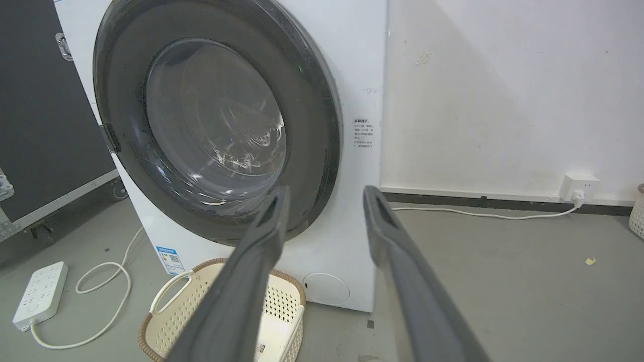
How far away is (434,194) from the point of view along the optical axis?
97.5 cm

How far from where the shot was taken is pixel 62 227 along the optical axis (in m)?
1.078

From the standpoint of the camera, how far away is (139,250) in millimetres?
894

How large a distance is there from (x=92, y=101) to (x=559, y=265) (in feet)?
4.148

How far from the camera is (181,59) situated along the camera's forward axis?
0.437 metres

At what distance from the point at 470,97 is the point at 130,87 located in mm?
927

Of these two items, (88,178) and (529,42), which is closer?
(529,42)

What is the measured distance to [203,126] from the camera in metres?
0.505

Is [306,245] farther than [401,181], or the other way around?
[401,181]

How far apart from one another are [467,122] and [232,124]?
2.517 ft

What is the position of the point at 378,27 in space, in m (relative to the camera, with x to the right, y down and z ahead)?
(0.076, -0.200, 0.323)

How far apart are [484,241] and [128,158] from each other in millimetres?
1027

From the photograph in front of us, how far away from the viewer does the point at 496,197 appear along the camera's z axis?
91.2 cm

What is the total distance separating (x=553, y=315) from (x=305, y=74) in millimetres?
789

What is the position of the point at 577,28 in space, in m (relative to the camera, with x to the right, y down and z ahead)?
(0.729, -0.428, 0.651)

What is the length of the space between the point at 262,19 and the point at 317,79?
0.105m

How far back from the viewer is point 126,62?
42.7 centimetres

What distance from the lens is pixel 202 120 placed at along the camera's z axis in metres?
0.498

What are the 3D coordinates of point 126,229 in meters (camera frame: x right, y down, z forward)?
(-0.827, 0.216, 1.025)

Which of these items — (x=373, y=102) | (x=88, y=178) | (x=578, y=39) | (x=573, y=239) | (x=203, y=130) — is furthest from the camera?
(x=88, y=178)

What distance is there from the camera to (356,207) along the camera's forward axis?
45.8cm

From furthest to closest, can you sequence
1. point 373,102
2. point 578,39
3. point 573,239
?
1. point 573,239
2. point 578,39
3. point 373,102

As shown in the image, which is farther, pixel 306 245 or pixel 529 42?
pixel 529 42
